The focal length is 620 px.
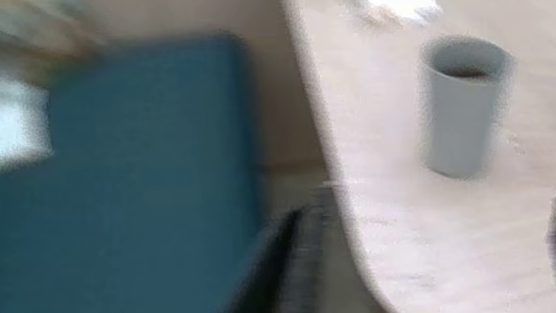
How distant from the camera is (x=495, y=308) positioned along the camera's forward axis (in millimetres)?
460

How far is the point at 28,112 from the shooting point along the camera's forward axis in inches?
52.03

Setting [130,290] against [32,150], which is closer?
[130,290]

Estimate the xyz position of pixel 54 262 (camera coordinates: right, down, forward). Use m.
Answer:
(-0.331, 0.163, 0.986)

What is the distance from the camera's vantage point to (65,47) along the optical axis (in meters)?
1.440

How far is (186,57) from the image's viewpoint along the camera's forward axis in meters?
1.462

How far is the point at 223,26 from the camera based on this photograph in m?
1.588

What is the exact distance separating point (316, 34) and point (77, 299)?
499mm

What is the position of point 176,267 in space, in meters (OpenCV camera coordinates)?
(-0.147, 0.166, 0.944)

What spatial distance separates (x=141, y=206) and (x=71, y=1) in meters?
0.595

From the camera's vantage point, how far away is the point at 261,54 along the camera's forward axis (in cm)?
164.0

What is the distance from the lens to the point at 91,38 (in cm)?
148.1

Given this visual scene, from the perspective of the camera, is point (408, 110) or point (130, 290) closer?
point (408, 110)

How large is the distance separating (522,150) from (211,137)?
0.696 meters

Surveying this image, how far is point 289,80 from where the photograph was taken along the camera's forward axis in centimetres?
169.0

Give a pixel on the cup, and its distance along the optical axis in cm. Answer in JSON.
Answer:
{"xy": [463, 108], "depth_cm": 53.2}

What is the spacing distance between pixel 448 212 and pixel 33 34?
1.104 metres

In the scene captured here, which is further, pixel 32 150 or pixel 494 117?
pixel 32 150
